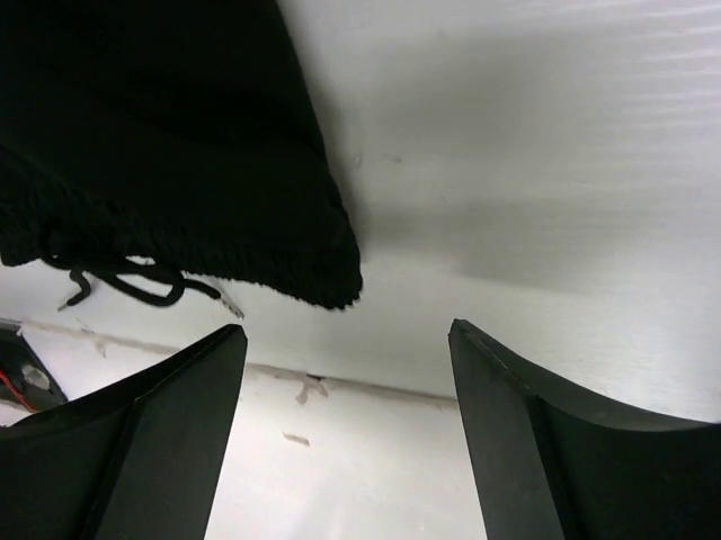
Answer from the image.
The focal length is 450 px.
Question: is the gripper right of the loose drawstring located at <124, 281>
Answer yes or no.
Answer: yes

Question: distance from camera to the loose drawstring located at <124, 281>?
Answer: roughly 24.4 centimetres

